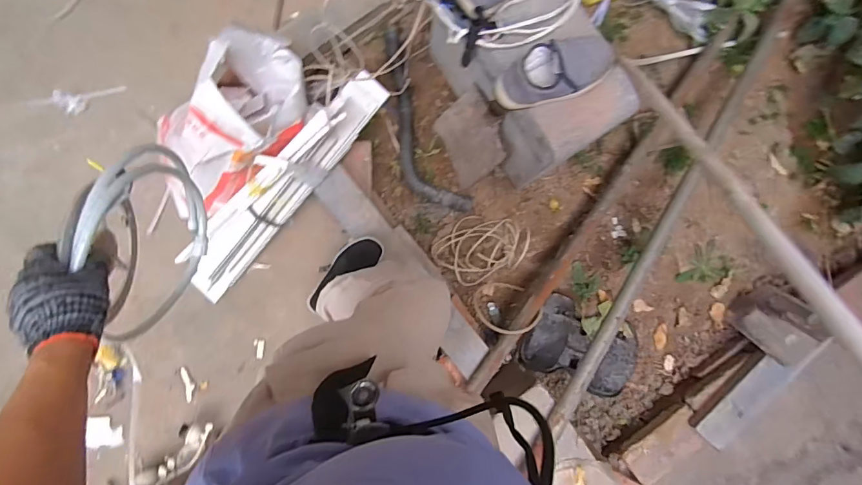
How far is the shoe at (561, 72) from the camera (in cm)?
84.9
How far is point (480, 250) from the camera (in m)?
1.159
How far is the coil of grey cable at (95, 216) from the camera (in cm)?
56.5
